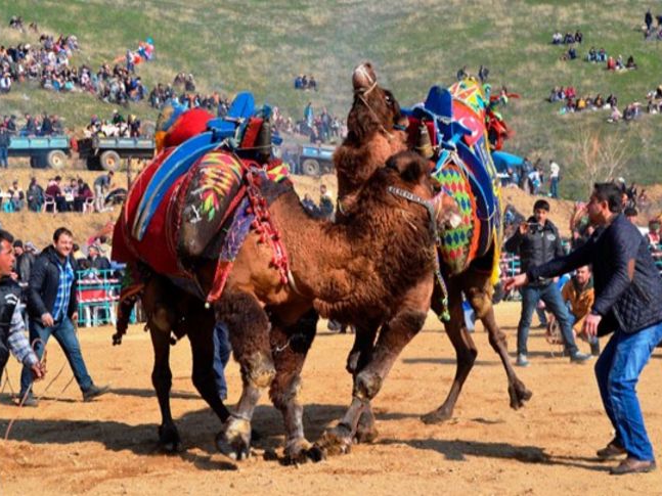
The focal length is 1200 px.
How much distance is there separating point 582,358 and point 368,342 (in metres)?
5.94

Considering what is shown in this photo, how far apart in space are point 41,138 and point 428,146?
36.3 meters

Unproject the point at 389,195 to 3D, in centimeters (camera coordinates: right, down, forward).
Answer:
(39, -35, 814)

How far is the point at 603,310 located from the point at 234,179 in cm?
278

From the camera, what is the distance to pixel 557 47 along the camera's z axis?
76020mm

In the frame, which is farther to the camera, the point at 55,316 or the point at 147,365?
the point at 147,365

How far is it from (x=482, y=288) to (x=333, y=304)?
2768 millimetres

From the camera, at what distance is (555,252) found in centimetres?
1578

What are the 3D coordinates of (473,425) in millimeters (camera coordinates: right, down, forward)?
(1209, 1513, 10252)

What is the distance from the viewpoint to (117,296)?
24.7 metres

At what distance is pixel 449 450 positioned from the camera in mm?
9084

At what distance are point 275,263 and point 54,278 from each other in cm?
529

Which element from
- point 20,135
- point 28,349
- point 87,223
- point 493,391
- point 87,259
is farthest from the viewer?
point 20,135

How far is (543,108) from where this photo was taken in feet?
219

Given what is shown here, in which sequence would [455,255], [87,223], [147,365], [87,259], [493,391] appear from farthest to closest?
1. [87,223]
2. [87,259]
3. [147,365]
4. [493,391]
5. [455,255]

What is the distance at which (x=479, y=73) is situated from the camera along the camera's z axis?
7057 cm

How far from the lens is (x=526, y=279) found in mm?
8873

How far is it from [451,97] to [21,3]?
2523 inches

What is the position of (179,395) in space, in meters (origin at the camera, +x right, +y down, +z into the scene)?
(-1.63, 1.59, 12.94)

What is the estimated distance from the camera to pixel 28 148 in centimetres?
4363

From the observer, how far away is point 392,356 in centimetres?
839

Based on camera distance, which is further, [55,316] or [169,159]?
[55,316]

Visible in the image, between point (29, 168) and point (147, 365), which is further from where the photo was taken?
point (29, 168)
